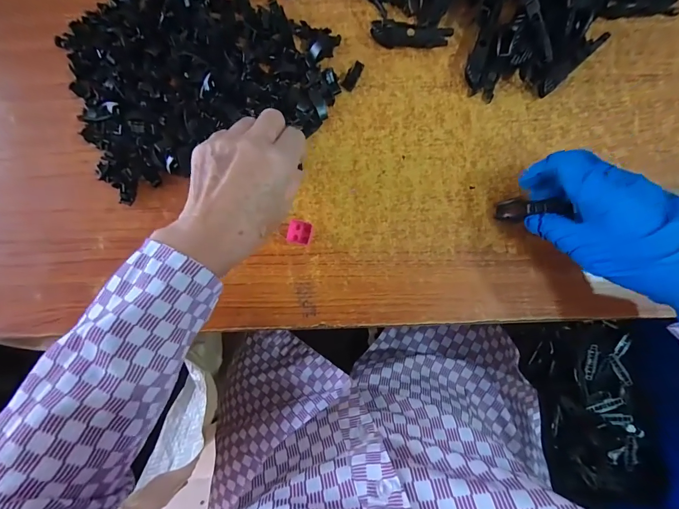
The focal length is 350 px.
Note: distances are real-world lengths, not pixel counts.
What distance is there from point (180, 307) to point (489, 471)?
22.6 centimetres

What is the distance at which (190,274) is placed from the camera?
0.743ft

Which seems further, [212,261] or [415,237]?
[415,237]

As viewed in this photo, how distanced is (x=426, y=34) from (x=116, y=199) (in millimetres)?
325

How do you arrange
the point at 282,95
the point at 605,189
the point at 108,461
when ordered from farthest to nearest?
the point at 282,95, the point at 605,189, the point at 108,461

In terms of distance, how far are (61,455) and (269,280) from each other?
0.18 metres

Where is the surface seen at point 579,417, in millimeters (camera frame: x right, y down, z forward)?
(499, 339, 719)

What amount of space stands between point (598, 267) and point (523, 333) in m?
0.56

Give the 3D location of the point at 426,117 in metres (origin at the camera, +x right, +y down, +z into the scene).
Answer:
(0.083, -0.131, 0.331)

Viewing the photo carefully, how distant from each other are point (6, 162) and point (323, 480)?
39.7 cm

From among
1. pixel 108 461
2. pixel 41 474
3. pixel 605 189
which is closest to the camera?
pixel 41 474

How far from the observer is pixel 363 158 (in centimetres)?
33.1

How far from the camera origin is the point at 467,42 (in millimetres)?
332

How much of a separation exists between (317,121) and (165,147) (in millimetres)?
143

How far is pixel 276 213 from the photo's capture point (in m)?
0.27

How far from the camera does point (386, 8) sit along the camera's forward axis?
0.33 m

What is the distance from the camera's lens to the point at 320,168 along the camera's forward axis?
13.04 inches

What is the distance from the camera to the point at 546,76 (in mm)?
312

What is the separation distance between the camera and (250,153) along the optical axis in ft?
0.81

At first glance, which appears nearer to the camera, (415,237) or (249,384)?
(415,237)

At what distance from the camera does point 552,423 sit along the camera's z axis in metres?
0.72

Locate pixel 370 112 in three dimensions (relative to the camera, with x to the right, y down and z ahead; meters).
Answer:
(0.029, -0.136, 0.332)

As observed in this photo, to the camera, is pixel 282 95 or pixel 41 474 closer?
pixel 41 474
